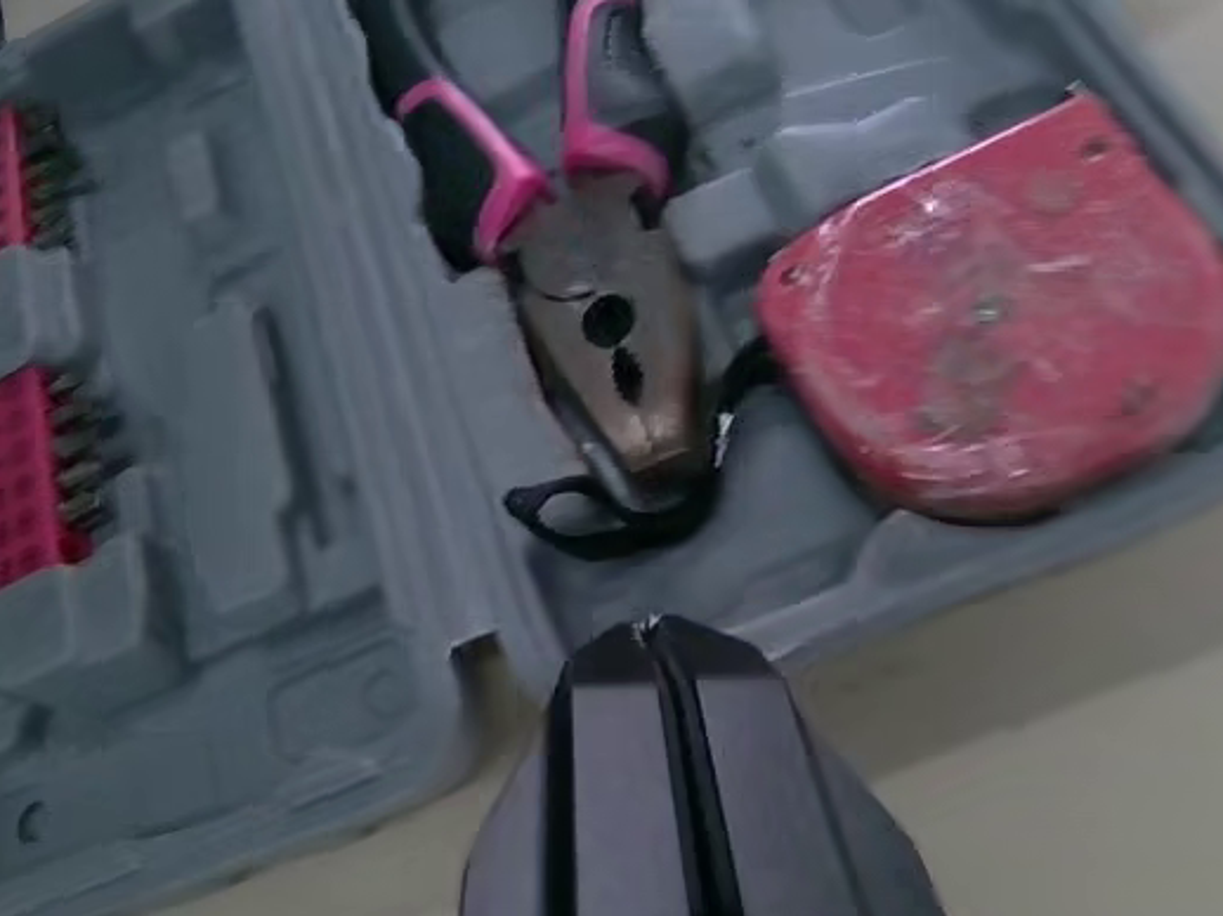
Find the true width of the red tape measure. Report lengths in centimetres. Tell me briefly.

The real width of the red tape measure is roughly 5.4 cm.

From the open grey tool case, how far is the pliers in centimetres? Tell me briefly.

The open grey tool case and the pliers are 6.9 cm apart.

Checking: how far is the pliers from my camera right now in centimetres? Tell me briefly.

The distance from the camera to the pliers is 14.9 cm.

